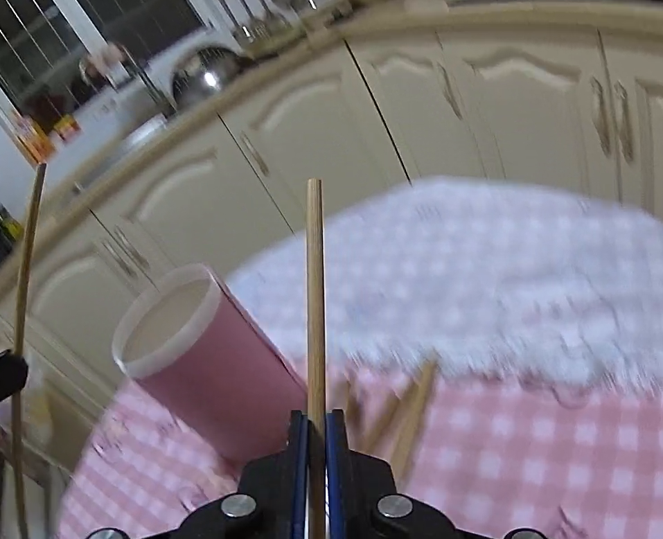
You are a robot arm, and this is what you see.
Query: depth of the point at (x=70, y=66)
(Unit: cm)
Result: 133.4
Query: depth of the pink checked tablecloth at pixel (x=625, y=479)
(Unit: cm)
Result: 15.3
Query: depth of the pink cup at pixel (x=203, y=366)
(Unit: cm)
Result: 21.9
Query: depth of the point at (x=4, y=219)
(Unit: cm)
Result: 125.6
Query: depth of the point at (x=353, y=463)
(Unit: cm)
Result: 9.3
Query: depth of the point at (x=39, y=422)
(Unit: cm)
Result: 100.8
Query: Compute the depth of the point at (x=238, y=307) in camera coordinates. (Unit: cm)
Result: 23.8
